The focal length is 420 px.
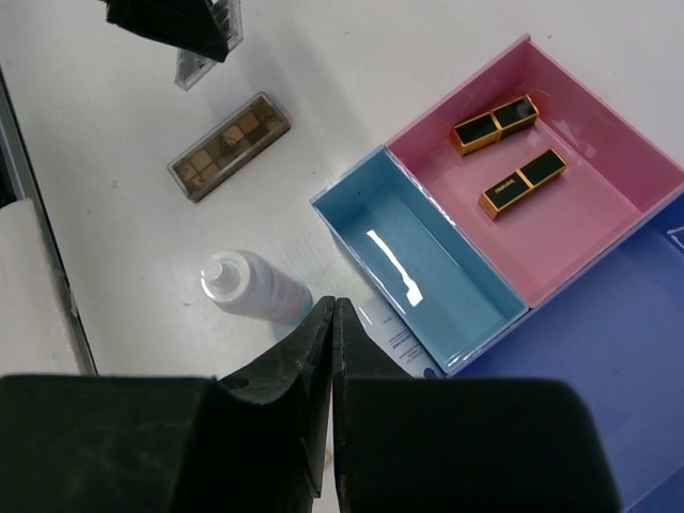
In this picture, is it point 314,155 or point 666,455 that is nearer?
point 666,455

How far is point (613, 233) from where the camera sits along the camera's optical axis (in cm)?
34.8

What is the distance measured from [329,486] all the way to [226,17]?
0.36 metres

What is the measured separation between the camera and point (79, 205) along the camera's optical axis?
45.4 centimetres

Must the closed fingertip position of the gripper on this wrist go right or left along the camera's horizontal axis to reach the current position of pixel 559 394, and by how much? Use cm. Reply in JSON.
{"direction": "right", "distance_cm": 2.3}

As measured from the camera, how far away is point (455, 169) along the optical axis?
1.290ft

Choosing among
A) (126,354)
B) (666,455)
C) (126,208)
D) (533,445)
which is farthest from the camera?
(126,208)

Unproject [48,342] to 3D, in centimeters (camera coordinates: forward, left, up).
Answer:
(41.6, 30.4, -8.9)

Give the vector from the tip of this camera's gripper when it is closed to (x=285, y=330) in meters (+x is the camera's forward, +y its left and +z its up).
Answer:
(0.238, 0.055, -0.052)

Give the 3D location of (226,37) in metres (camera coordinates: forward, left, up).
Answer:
(0.325, 0.098, 0.168)

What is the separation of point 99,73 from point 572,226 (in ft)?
1.78

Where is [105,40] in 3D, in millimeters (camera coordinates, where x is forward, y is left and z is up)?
(502, 298, 259)

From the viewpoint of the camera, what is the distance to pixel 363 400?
1.30 inches

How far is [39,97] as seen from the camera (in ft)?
1.64

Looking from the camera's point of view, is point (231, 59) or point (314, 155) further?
point (231, 59)

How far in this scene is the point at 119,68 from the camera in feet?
1.60

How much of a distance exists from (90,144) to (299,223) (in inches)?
10.63

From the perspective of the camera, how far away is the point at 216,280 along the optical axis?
24.5 centimetres

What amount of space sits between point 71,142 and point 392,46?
1.239 feet

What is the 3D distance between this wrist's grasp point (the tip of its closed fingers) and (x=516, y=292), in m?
0.19

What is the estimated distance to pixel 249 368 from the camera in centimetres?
8.6

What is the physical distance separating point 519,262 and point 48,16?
63.3 cm

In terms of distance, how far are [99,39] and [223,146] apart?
239mm

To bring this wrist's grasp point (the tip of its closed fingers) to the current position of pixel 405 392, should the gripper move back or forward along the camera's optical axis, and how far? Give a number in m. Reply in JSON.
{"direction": "back", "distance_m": 0.116}

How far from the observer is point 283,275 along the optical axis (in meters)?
0.32

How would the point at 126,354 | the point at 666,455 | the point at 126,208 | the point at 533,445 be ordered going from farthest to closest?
the point at 126,208 > the point at 126,354 > the point at 666,455 > the point at 533,445
